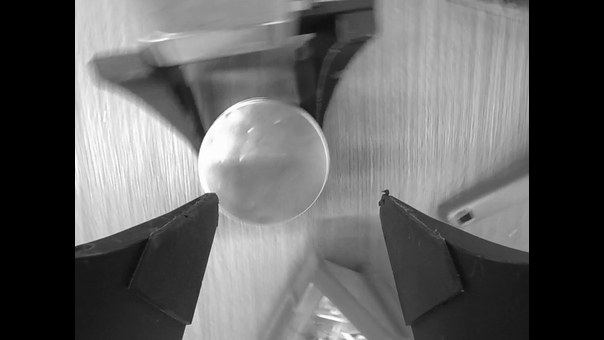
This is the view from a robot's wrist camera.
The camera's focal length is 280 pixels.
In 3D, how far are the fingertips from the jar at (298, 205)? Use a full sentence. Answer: The separation between the fingertips and the jar at (298, 205) measures 3.5 cm.
